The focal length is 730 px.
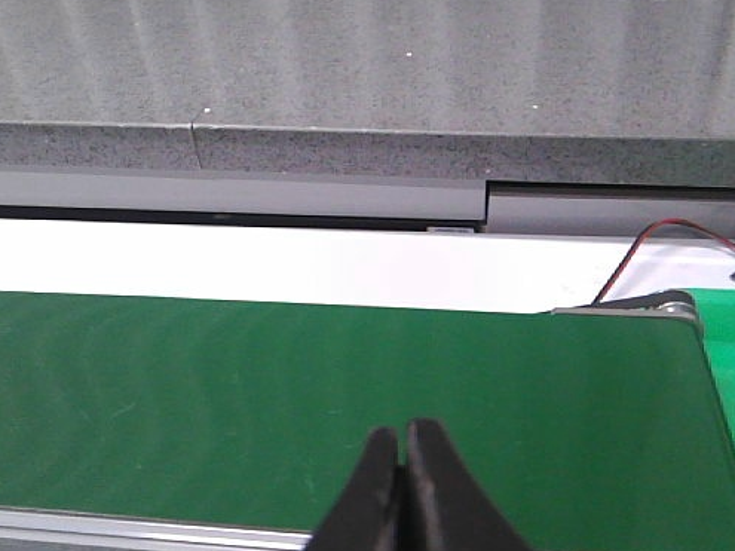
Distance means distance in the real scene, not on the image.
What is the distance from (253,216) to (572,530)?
16.37 inches

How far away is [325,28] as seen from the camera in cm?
73.4

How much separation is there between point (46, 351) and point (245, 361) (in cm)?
11.1

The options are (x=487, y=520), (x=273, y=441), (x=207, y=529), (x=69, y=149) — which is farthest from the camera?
(x=69, y=149)

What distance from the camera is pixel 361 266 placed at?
572 mm

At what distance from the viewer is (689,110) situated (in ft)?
1.79

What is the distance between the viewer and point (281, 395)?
371 millimetres

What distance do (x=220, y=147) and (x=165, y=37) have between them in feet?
0.73

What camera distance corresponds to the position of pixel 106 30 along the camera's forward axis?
0.76m

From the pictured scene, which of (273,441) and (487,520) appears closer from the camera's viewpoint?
(487,520)

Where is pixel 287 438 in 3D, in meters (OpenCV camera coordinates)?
(-0.038, 0.077, 0.348)

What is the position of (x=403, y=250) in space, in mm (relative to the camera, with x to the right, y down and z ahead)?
(29, -20, 587)

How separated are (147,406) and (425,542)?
0.31 metres

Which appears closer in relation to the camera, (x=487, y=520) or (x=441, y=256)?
(x=487, y=520)

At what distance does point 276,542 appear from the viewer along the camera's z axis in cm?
31.0

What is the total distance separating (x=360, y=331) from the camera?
1.332ft

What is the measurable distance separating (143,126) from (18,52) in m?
0.23

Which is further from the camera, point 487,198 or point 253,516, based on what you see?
point 487,198

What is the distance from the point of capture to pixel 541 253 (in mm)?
572

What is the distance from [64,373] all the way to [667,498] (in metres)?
0.30

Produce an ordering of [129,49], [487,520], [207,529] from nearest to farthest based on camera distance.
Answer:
[487,520] < [207,529] < [129,49]

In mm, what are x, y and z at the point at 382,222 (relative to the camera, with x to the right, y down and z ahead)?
(13, -45, 620)

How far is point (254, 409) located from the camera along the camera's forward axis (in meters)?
0.36
